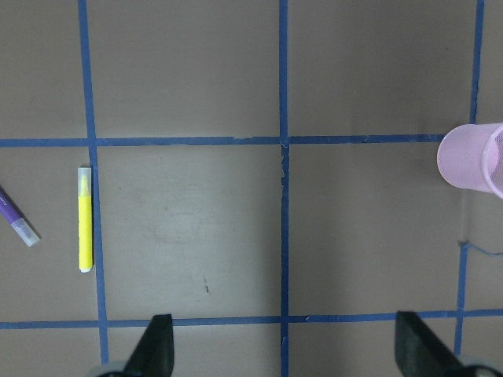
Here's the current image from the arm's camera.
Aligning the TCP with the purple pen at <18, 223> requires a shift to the left.
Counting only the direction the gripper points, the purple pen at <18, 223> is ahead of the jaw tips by 11.5 in.
